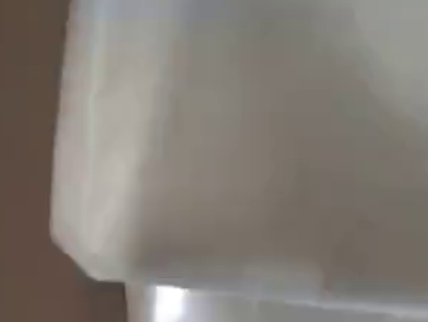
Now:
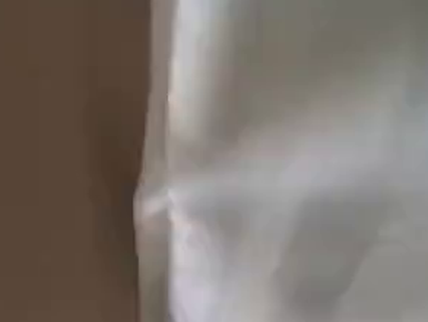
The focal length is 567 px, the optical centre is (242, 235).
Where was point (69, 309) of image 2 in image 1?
out of view
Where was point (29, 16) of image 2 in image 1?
out of view
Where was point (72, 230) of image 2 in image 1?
out of view
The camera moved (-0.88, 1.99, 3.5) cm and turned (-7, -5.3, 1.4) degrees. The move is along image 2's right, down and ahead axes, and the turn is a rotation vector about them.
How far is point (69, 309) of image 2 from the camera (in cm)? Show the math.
Match in image 1: out of view, so can't triangulate
Estimated depth ≈ 20.2 cm
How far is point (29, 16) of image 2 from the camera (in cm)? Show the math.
Match in image 1: out of view, so can't triangulate
Estimated depth ≈ 13.5 cm
